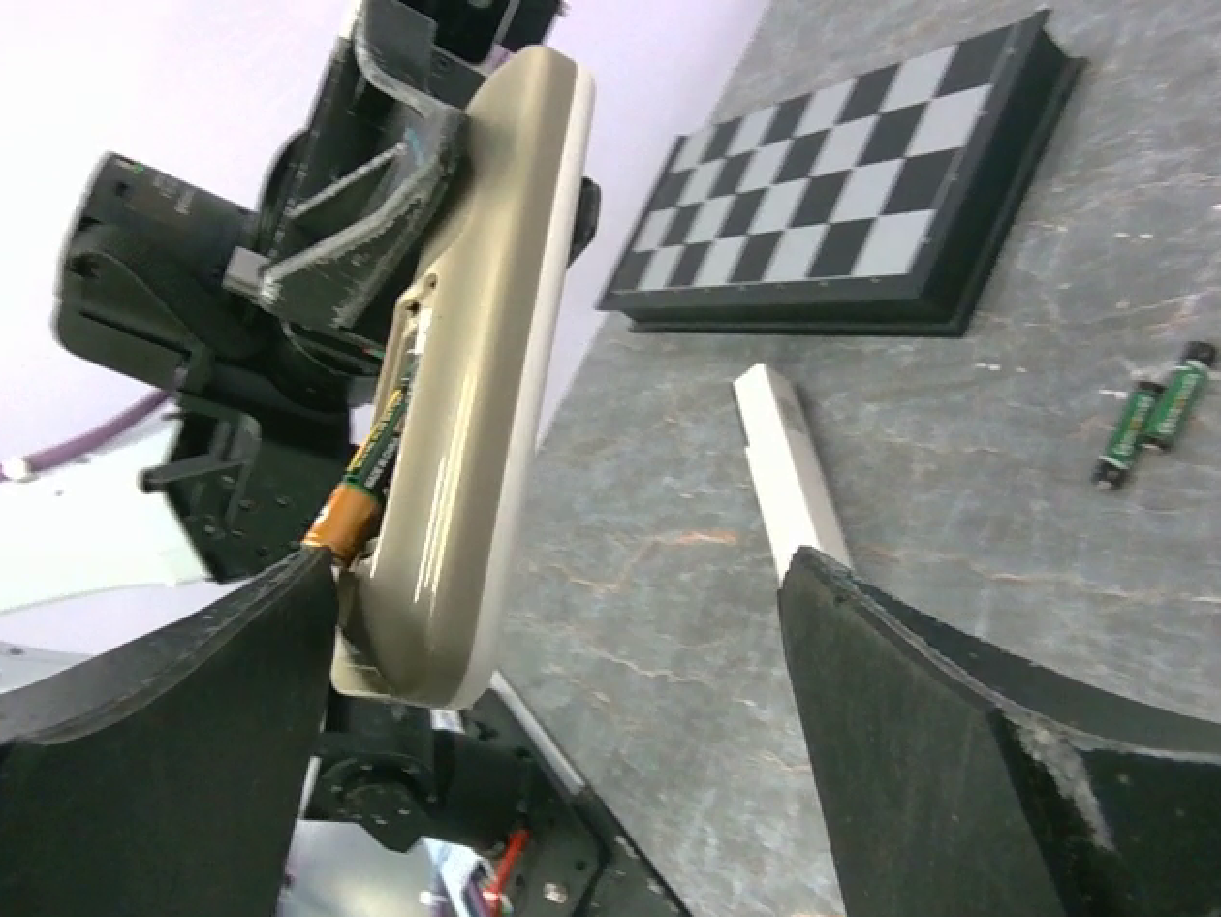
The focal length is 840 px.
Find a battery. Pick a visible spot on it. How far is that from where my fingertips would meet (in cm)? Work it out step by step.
Where the fingertips would meet: at (558, 562), depth ≈ 15.0 cm
Battery: at (1190, 373), depth ≈ 30.4 cm
Ahead = object depth − fingertip depth = 30.4 − 15.0 = 15.4 cm
Right of the fingertips ≈ 23.0 cm
Down from the fingertips ≈ -5.1 cm
Total distance = √(ahead² + right² + down²) = √(15.4² + 23.0² + (-5.1)²) = 28.1 cm
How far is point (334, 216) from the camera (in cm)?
20.9
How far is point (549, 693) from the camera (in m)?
0.562
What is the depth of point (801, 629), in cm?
13.8
